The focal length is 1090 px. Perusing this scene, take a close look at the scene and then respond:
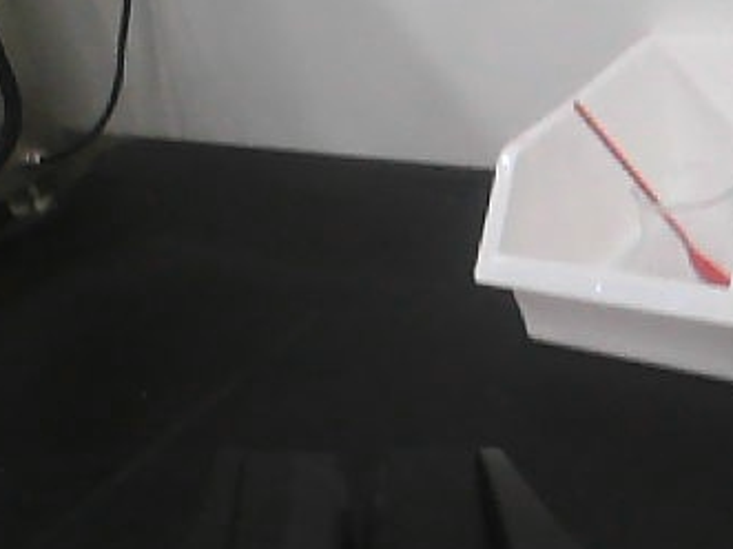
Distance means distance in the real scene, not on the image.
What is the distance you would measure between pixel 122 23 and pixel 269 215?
264 mm

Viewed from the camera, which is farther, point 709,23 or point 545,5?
point 545,5

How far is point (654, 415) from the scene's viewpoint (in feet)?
1.78

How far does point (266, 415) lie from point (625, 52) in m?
0.34

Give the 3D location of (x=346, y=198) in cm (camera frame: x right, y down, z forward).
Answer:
(-1.6, -6.0, 85.8)

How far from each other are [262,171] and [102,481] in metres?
0.41

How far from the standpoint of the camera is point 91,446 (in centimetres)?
63.8

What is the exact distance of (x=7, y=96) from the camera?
0.93 meters

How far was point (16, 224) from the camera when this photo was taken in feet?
3.19

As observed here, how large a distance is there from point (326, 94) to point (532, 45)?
0.21 metres

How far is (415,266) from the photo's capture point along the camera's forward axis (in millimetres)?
736

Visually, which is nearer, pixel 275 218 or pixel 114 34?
pixel 275 218

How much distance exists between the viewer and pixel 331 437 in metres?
0.59

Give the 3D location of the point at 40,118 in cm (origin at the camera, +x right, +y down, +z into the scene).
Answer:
(-28.8, -13.8, 96.2)

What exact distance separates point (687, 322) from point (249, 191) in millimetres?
469

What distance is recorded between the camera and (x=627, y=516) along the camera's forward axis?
48.5cm

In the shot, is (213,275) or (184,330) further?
(213,275)

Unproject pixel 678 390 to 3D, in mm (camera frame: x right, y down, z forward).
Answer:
(157, 58, 552)

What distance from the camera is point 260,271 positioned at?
78.4cm

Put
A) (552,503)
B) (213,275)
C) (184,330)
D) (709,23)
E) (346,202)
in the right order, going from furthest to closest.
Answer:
(346,202) → (213,275) → (184,330) → (709,23) → (552,503)

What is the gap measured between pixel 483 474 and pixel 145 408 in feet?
1.89

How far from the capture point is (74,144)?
3.314ft

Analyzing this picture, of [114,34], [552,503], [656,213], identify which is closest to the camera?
[552,503]
